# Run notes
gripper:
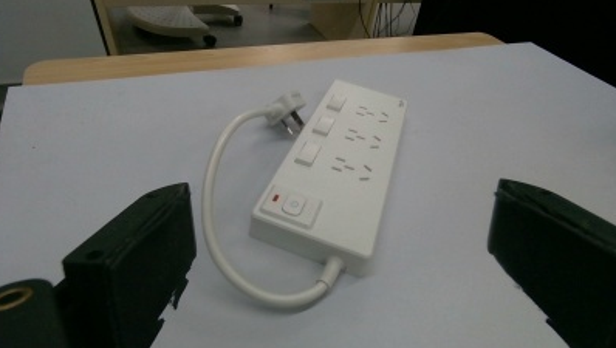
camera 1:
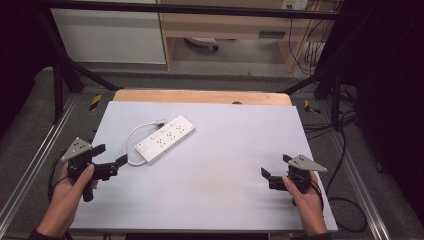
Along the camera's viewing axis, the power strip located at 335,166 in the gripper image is 27.2 cm out.
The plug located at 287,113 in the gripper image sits 31.1 cm from the camera.
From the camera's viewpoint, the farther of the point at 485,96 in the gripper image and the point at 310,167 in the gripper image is the point at 485,96 in the gripper image.
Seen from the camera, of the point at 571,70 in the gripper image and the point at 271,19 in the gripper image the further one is the point at 271,19 in the gripper image.
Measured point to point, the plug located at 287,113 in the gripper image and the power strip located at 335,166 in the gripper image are 7.5 cm apart.
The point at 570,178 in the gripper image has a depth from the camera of 34.9 cm.
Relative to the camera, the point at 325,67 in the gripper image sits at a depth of 44.6 cm.
